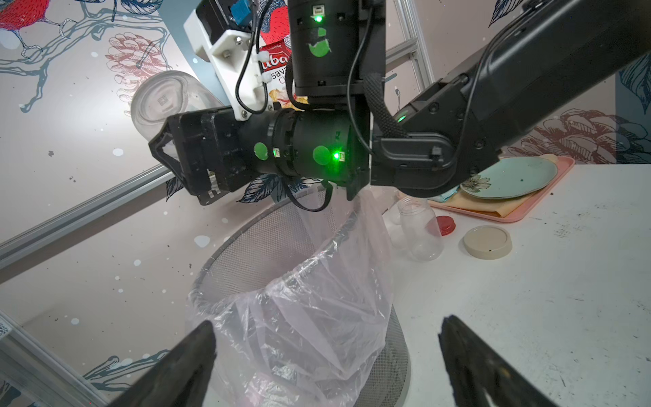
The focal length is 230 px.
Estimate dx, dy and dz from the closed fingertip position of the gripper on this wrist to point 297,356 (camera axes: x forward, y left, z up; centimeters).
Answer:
(9.8, 2.2, -7.4)

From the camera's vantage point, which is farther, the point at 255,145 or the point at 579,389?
the point at 579,389

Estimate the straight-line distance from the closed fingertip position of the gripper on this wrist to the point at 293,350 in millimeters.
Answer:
120

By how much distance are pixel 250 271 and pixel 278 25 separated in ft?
1.948

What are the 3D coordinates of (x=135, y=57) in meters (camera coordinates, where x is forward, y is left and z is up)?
(0.489, 0.404, 0.284)

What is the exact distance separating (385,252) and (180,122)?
24.3 centimetres

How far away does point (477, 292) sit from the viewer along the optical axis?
15.82 inches

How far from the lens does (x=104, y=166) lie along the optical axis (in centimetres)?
47.7

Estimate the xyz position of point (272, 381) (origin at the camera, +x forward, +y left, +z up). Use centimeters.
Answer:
(19.7, 4.5, -14.7)

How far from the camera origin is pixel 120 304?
0.511m

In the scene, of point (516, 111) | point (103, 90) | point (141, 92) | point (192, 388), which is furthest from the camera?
point (103, 90)

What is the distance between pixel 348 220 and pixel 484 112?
13.7cm

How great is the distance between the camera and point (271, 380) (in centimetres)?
19.6

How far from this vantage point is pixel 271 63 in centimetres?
53.8

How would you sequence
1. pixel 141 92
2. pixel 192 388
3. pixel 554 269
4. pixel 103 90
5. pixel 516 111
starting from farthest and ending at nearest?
pixel 103 90 > pixel 554 269 > pixel 141 92 > pixel 516 111 > pixel 192 388

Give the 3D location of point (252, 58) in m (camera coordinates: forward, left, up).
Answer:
(0.196, 0.061, 0.113)

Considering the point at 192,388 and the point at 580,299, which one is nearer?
the point at 192,388

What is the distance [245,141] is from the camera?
0.206 metres

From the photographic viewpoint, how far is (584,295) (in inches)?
12.93

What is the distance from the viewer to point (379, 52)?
0.154 m

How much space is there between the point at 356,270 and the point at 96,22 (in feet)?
2.199

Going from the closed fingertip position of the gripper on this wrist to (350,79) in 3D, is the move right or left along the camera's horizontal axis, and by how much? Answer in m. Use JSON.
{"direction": "right", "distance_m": 0.018}

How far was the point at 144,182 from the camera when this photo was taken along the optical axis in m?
0.475

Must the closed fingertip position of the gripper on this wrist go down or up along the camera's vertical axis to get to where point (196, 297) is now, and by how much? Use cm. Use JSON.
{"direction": "down", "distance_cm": 4.9}

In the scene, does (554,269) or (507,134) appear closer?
(507,134)

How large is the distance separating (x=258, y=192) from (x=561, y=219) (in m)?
0.674

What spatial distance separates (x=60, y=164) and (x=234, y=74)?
0.502m
